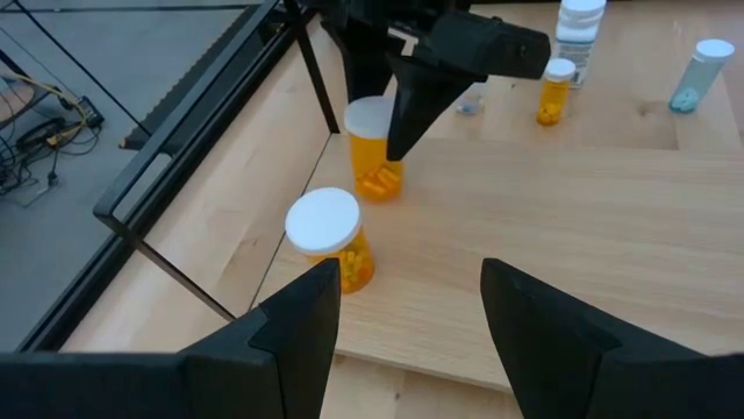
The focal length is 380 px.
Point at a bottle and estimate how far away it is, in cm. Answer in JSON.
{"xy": [714, 50], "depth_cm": 31.6}
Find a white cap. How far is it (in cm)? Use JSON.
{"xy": [323, 215], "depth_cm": 22.3}
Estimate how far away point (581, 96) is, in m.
0.402
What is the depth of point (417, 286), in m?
0.257
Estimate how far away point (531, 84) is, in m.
0.427
